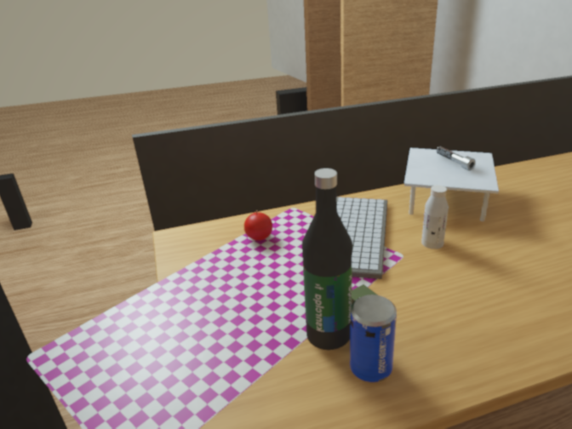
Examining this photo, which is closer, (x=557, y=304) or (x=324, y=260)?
(x=324, y=260)

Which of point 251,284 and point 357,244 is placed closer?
point 251,284

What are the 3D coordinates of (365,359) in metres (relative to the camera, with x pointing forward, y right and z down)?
(0.693, 0.116, 0.211)

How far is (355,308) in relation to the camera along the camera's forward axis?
2.242 ft

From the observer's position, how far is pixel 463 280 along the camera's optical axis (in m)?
0.91

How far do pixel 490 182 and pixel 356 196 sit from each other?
329 millimetres

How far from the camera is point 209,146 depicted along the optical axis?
4.303ft

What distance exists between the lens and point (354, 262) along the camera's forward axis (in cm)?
95.4

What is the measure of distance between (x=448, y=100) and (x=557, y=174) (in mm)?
387

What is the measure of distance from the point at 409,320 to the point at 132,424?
1.522ft

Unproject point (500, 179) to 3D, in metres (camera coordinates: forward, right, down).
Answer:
(1.258, 0.579, -0.095)

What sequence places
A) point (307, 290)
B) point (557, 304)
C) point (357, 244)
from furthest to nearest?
point (357, 244), point (557, 304), point (307, 290)

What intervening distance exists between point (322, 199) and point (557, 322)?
48.1cm

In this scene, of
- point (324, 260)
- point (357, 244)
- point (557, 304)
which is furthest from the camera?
point (357, 244)

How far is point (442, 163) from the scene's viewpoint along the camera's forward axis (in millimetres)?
1151

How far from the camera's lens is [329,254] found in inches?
26.99

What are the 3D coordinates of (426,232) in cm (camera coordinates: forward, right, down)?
(99.3, 29.7, 3.9)

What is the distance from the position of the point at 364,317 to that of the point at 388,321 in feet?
0.11

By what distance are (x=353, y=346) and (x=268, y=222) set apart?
41.2 cm

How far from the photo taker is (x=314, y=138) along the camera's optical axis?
138.3 cm

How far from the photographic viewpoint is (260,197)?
1.43 meters

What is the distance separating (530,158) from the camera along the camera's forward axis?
1650mm
